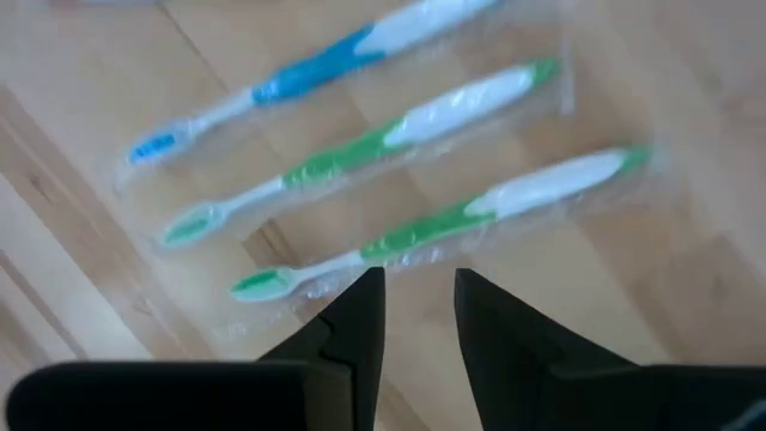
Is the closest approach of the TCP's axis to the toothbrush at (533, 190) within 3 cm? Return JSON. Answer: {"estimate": false}
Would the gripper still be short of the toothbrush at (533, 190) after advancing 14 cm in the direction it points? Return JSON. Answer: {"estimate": false}
